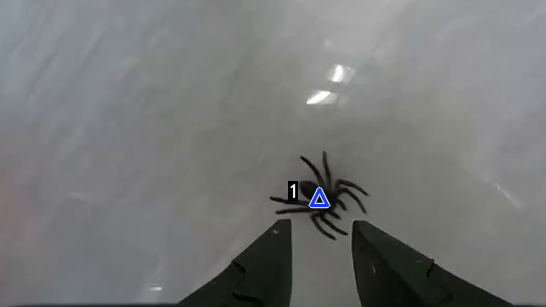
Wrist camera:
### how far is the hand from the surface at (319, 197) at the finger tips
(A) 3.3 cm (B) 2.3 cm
B

